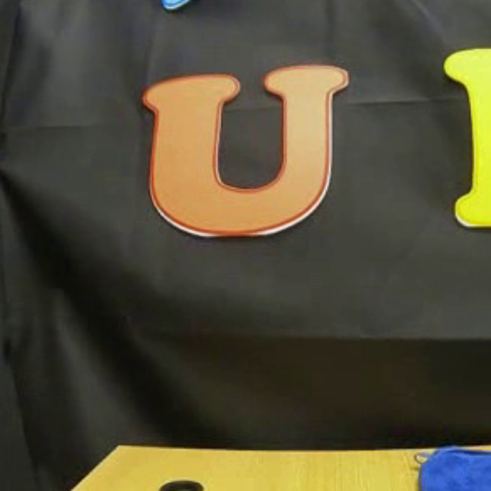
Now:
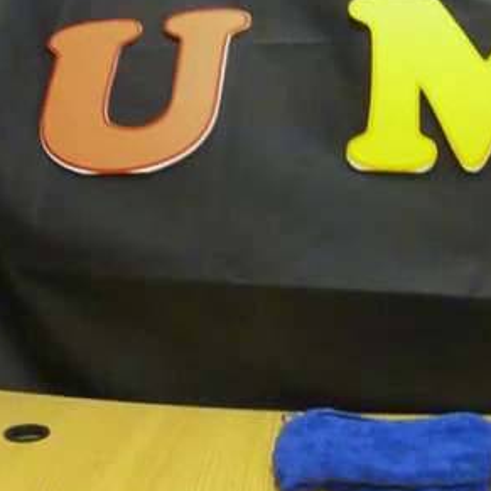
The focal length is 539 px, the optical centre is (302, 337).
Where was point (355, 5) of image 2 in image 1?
[450, 64]
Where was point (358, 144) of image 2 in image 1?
[465, 202]
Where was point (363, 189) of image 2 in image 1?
[471, 244]
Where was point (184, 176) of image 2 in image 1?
[304, 236]
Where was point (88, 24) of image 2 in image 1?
[182, 79]
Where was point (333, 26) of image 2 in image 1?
[429, 84]
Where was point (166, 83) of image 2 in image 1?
[274, 143]
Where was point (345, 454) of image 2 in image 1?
[486, 488]
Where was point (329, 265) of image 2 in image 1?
[448, 317]
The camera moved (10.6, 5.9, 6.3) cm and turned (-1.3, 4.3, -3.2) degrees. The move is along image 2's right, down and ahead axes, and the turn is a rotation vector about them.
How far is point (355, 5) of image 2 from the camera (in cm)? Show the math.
In image 1: (450, 64)
Lens distortion: too large to triangulate
Depth by eye ≈ 57.9 cm
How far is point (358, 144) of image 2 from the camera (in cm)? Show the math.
In image 1: (465, 202)
Lens distortion: too large to triangulate
Depth by eye ≈ 60.9 cm
